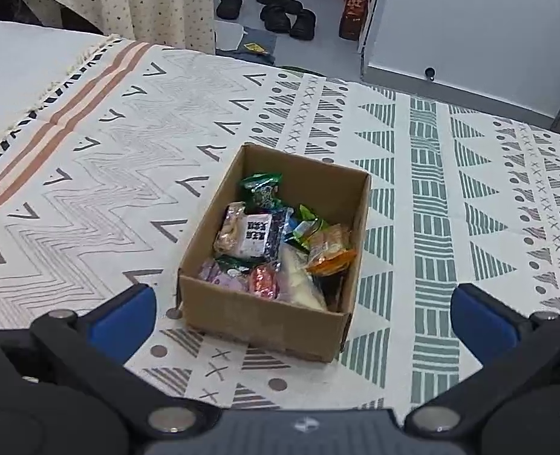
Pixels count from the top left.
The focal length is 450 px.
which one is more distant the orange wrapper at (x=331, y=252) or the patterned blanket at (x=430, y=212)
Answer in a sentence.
The patterned blanket is farther.
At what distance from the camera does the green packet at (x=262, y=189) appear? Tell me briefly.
Depth: 0.514 metres.
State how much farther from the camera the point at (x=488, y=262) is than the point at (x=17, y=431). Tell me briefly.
0.508 metres behind.
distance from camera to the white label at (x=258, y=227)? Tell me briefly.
0.472 metres, roughly.
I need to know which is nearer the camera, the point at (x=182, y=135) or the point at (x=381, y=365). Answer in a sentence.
The point at (x=381, y=365) is the nearer one.
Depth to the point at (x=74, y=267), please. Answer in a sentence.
That's 0.475 metres.
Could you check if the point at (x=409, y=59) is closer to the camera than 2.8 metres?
Yes.
